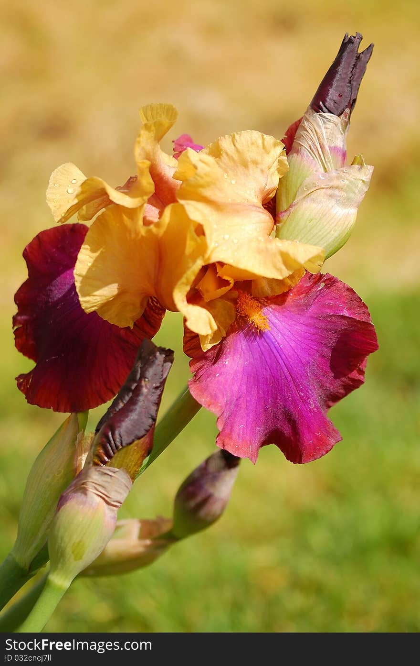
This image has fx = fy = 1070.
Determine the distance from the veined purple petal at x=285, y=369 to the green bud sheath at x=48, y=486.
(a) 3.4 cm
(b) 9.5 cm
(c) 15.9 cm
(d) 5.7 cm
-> b
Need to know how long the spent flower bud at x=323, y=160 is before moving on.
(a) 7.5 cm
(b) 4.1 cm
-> a
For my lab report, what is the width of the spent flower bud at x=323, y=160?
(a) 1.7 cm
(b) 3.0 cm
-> b
